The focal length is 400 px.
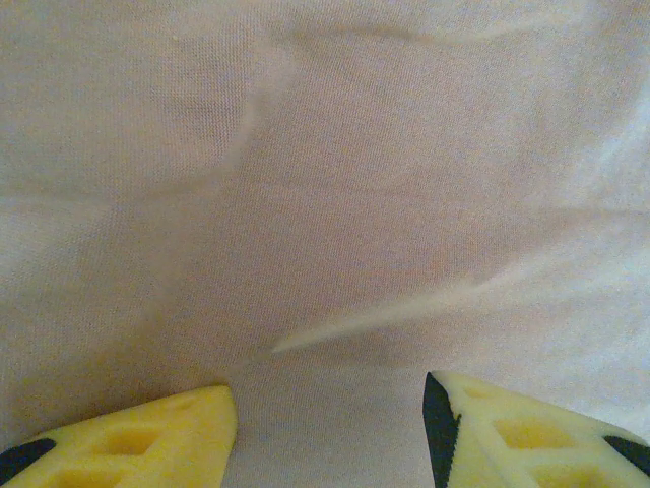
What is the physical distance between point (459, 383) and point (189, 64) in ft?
0.27

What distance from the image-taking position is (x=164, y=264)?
0.08 metres

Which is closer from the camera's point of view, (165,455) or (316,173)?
(165,455)

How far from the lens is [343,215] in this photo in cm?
9.0

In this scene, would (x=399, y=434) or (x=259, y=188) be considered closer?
(x=259, y=188)

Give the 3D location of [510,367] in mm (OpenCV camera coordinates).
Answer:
(53, 34, 111)

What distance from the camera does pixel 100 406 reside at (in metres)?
0.09

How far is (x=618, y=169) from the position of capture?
0.11 metres

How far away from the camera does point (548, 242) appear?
0.345 feet

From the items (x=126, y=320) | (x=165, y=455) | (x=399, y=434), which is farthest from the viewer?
(x=399, y=434)

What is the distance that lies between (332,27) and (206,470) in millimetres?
91

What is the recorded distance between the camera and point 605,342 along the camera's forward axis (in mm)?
118

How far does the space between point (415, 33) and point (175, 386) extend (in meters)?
0.09

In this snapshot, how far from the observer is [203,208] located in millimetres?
82

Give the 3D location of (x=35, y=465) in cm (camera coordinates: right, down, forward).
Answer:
(-4.3, 3.3, 6.0)

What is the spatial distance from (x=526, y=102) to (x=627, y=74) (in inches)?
1.18

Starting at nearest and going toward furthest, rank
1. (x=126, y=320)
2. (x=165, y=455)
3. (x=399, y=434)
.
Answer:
1. (x=165, y=455)
2. (x=126, y=320)
3. (x=399, y=434)

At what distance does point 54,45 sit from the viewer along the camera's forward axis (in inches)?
2.76

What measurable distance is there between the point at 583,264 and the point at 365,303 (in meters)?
0.06

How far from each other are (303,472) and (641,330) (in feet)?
0.36

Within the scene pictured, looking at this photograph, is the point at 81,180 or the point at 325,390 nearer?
the point at 81,180

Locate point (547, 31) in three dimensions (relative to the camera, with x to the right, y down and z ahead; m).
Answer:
(0.053, -0.050, 0.092)

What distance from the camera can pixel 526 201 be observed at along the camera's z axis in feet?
0.33
